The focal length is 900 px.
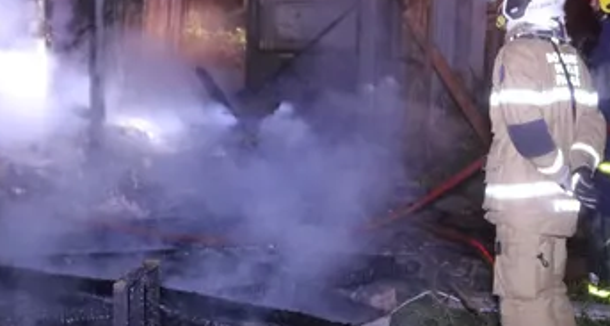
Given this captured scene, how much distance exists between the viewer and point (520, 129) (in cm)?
397

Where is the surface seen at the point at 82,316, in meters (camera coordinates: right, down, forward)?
(-0.99, 0.68, 4.01)

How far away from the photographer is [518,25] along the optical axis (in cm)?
421

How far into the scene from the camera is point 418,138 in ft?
34.0

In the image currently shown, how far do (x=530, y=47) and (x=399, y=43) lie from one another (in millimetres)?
6486

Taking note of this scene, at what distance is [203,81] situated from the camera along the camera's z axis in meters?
12.2

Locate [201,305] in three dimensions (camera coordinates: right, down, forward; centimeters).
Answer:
(-58, 80, 509)

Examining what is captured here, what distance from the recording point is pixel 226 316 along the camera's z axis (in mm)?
5078

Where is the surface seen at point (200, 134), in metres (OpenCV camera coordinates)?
(-1.27, -0.35, 10.82)

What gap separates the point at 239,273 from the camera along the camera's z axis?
21.0 ft

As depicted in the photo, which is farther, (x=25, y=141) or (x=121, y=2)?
(x=121, y=2)

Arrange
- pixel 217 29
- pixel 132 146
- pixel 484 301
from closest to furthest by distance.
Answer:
pixel 484 301, pixel 132 146, pixel 217 29

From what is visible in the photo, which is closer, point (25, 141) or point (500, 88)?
point (500, 88)

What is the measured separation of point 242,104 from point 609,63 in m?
7.13

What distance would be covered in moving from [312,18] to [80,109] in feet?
14.1

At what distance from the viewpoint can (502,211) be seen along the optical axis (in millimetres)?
4135

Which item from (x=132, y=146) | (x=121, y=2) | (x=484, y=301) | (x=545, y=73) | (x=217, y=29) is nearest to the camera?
(x=545, y=73)

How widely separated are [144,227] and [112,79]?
463cm

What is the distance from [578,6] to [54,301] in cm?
803

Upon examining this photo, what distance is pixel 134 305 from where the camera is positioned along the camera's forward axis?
2721 millimetres

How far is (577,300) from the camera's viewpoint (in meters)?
5.60

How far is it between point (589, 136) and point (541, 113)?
33 centimetres
